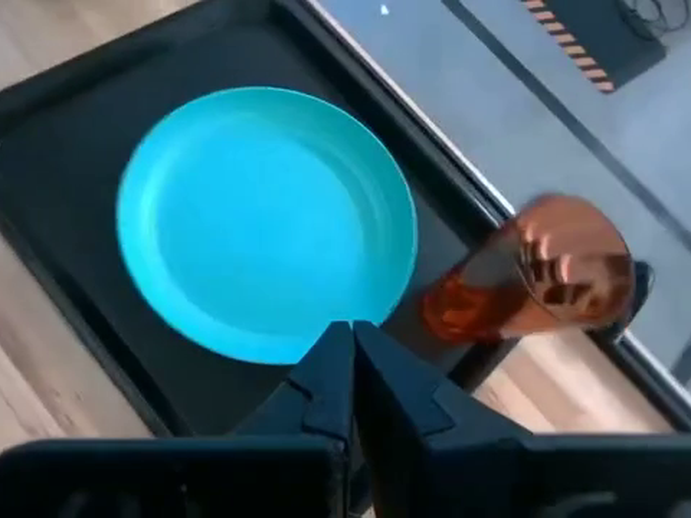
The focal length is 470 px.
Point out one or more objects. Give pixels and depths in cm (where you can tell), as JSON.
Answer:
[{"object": "cup", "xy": [533, 281]}, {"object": "plate", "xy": [267, 216], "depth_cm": 42.0}]

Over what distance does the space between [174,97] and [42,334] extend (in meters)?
0.25

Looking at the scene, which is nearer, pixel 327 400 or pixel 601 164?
pixel 327 400

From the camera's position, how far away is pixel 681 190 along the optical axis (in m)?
1.91

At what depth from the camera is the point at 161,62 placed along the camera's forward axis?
449 mm

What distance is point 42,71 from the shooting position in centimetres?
41.5

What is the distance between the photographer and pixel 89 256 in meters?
0.37

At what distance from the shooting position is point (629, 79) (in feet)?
6.70

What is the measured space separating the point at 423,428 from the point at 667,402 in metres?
0.52

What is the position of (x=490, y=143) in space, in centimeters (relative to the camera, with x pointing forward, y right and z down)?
(170.8, 51.2, -41.4)

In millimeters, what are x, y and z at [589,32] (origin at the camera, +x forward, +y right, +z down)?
(2060, 1036, -968)

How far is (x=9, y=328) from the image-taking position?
0.34 m

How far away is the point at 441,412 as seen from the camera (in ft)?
0.22

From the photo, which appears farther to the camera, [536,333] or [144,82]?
[144,82]

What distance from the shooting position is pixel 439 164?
473 millimetres

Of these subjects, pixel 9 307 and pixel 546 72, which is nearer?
pixel 9 307

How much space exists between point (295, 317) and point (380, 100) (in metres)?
0.24

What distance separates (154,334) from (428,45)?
1727mm
